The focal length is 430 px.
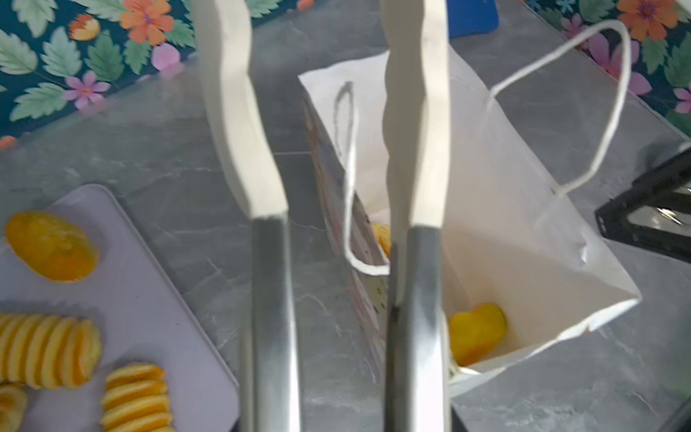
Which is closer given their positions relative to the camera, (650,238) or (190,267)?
(650,238)

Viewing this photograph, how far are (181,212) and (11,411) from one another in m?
0.245

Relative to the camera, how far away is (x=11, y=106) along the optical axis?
0.589 metres

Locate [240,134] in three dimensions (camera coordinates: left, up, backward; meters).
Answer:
(0.020, 0.014, -0.080)

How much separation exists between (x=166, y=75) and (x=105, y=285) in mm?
315

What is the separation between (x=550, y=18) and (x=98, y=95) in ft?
2.534

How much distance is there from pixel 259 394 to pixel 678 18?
0.761m

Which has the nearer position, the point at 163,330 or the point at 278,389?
the point at 278,389

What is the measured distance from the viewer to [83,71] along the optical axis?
1.995ft

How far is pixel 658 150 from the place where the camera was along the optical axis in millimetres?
587

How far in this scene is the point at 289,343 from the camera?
0.073m

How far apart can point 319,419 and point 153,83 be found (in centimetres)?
50.7

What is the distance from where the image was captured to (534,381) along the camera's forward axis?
0.471 metres

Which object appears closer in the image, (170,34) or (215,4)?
(215,4)

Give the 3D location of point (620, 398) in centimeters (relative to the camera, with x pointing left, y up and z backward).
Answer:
(-29.0, -17.8, -46.4)

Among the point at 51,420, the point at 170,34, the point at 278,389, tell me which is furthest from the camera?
the point at 170,34

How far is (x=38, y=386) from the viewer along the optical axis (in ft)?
1.495

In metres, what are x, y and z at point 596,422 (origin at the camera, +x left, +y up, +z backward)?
(-0.259, -0.197, -0.455)

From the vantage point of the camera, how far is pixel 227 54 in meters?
0.082

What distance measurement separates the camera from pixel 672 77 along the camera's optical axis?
2.066 ft

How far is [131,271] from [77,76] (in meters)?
0.293

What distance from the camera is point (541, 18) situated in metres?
0.765

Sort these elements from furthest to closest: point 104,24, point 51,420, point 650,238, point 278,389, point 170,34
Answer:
point 170,34 > point 104,24 > point 51,420 > point 650,238 > point 278,389
